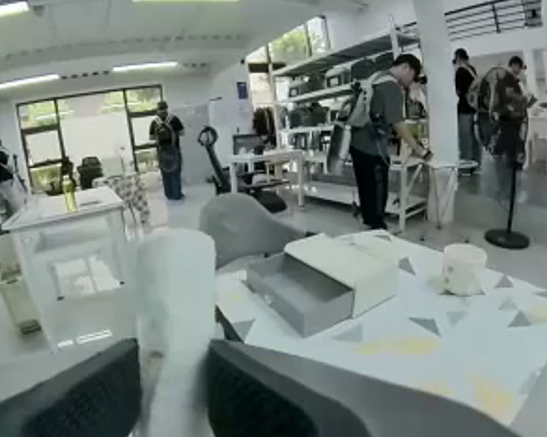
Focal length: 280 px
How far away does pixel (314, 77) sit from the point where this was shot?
3521 millimetres.
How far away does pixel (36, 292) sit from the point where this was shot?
1044 millimetres.
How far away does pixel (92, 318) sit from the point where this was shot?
1562 millimetres.
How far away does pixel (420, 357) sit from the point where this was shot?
485 millimetres.
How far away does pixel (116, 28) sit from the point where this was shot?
3129 millimetres.
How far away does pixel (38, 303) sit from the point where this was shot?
1054 millimetres.
